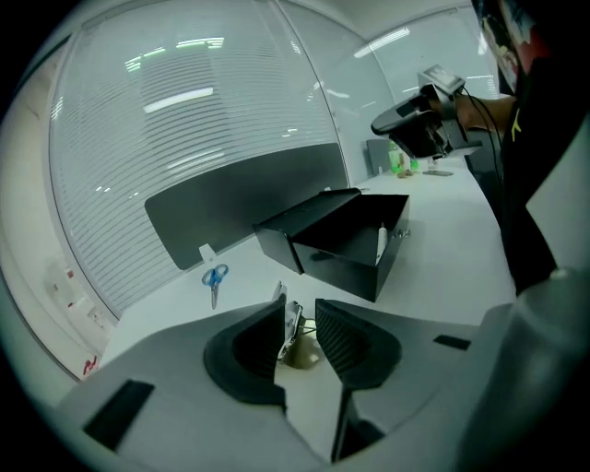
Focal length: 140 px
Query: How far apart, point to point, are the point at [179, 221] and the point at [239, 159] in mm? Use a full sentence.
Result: As the crow flies, the point at [179, 221] to the point at [239, 159] is 276 millimeters.
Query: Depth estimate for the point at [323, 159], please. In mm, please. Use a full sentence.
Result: The point at [323, 159] appears at a camera distance of 569 millimeters.
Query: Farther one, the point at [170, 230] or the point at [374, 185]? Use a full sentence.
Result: From the camera's viewpoint, the farther of the point at [170, 230] and the point at [374, 185] is the point at [374, 185].
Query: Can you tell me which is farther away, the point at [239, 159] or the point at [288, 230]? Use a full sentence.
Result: Between the point at [239, 159] and the point at [288, 230], the greater distance from the camera belongs to the point at [239, 159].
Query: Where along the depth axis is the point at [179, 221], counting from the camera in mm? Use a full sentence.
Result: The point at [179, 221] lies at roughly 325 millimeters from the camera.
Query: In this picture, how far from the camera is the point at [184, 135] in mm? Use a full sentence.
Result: The depth of the point at [184, 135] is 310 millimeters.
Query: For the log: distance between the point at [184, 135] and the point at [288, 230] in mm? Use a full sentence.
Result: The distance separating the point at [184, 135] and the point at [288, 230] is roughly 458 millimeters.
